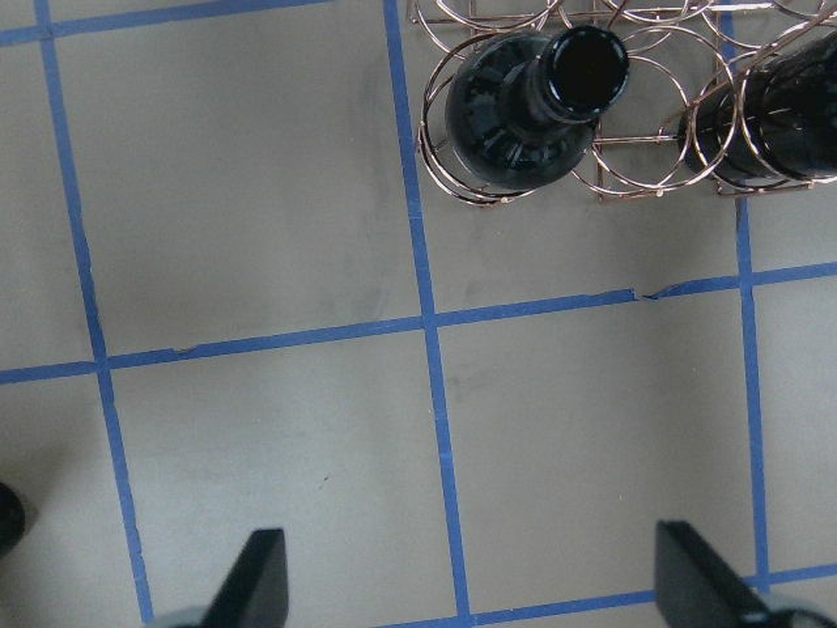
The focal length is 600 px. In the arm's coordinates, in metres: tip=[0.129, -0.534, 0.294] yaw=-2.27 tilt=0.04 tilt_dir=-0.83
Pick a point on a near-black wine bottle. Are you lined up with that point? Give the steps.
Near-black wine bottle: pixel (530, 94)
Going straight down, the gripper lands at: (436, 372)
Gap right in the picture ≈ 0.028 m
Gap up in the picture ≈ 0.133 m
Picture right, in the arm's axes = (cos(yaw), sin(yaw)) = (cos(-2.27), sin(-2.27)) = (-0.644, -0.765)
Picture up, in the arm's axes = (-sin(yaw), cos(yaw)) = (0.765, -0.644)
Move = gap right × picture right + gap up × picture up = 0.028 × (-0.644, -0.765) + 0.133 × (0.765, -0.644) = (0.084, -0.107) m
New position = tip + move = (0.129, -0.534) + (0.084, -0.107) = (0.213, -0.641) m
Length of the move = √(0.084² + (-0.107)²) = 0.136 m
Lined up (within 0.02 m)? 0.136 ≥ 0.02, so no
